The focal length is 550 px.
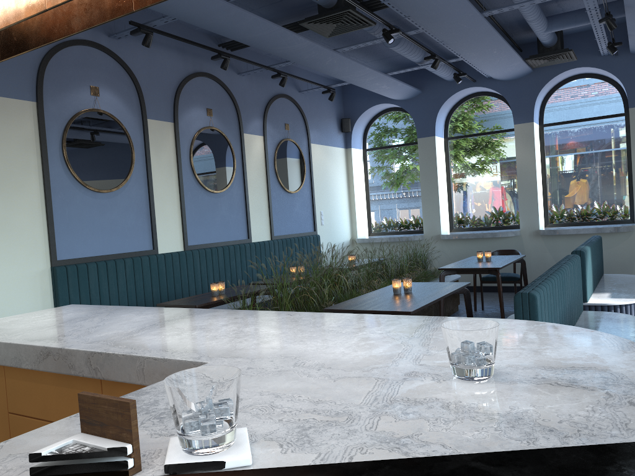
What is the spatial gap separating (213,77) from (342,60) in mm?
1694

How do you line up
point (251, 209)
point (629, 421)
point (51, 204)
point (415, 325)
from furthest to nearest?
point (251, 209) → point (51, 204) → point (415, 325) → point (629, 421)

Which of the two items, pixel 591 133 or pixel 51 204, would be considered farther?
pixel 591 133

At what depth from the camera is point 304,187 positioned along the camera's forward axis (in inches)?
353

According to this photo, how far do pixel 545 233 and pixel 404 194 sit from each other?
9.03ft

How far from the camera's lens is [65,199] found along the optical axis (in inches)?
208

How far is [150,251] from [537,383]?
18.4 ft

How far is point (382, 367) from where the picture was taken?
1186mm

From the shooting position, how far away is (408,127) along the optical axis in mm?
10144

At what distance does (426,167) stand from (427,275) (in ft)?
9.49

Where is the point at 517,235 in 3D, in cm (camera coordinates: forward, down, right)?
(870, -3, 316)

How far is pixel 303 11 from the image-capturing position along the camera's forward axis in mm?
6567

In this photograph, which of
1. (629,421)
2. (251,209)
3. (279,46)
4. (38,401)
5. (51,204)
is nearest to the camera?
(629,421)

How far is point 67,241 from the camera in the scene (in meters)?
5.28

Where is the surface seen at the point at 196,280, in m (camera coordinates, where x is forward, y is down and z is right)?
(6.65, 0.51, -1.46)

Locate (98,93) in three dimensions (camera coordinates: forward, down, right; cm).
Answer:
(565, -149, -225)

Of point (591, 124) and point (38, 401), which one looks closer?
point (38, 401)

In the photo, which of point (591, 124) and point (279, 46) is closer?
point (279, 46)

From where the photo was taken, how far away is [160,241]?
6287 mm

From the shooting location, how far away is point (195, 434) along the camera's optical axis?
748mm

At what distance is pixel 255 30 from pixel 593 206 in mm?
6047

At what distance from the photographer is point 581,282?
4.80 metres

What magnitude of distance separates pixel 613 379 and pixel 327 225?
28.2 ft
